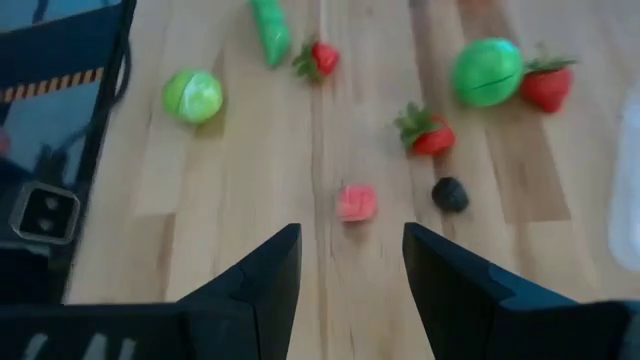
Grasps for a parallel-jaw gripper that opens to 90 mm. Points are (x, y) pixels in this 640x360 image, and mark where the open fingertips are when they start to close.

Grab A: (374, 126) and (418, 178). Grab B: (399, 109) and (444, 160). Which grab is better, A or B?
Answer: B

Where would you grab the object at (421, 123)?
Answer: [[400, 158], [438, 114]]

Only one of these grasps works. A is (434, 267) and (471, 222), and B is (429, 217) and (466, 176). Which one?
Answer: B

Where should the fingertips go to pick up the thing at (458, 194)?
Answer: [[431, 219], [467, 176]]

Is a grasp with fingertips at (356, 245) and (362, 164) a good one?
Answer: Yes

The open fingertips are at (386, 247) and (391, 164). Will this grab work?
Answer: No

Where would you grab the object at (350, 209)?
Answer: [[350, 252], [361, 158]]

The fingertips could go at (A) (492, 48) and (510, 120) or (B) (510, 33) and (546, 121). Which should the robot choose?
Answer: A

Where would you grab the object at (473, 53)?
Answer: [[438, 72], [527, 99]]

